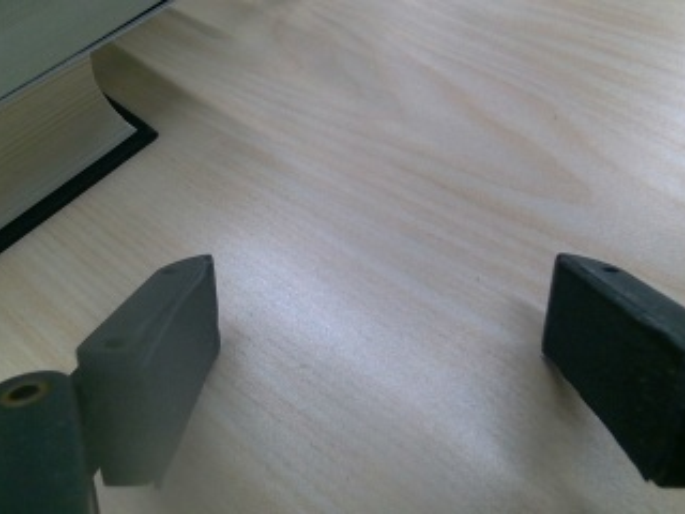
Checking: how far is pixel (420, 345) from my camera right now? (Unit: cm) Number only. 10.5
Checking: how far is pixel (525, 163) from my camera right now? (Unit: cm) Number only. 13.0
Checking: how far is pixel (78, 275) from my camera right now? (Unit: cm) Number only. 11.4
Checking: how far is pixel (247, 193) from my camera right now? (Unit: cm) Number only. 12.6
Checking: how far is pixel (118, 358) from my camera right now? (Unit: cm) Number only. 6.0
